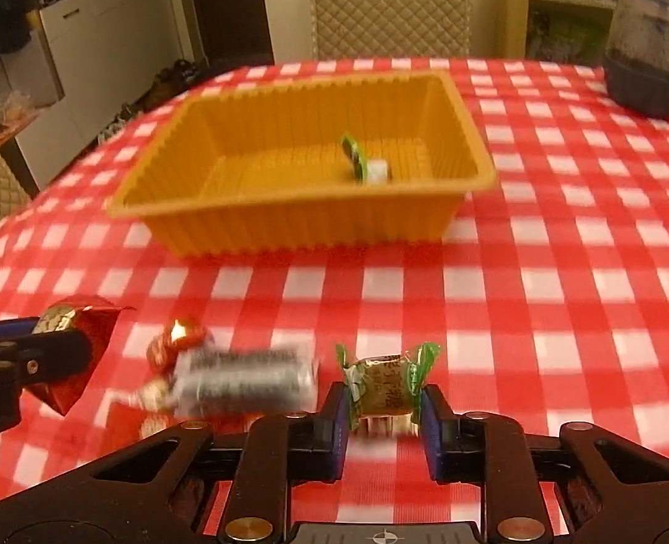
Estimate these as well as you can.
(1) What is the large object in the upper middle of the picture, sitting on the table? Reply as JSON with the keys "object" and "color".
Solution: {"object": "plastic tray", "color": "yellow-orange"}
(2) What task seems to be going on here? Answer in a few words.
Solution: Picking up wrapped candies
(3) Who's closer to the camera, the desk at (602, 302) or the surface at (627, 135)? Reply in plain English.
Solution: For the desk at (602, 302) versus the surface at (627, 135), closer to the camera is the desk at (602, 302).
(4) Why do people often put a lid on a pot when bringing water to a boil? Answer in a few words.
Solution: To trap heat and boil faster
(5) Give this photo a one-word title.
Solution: Sweets
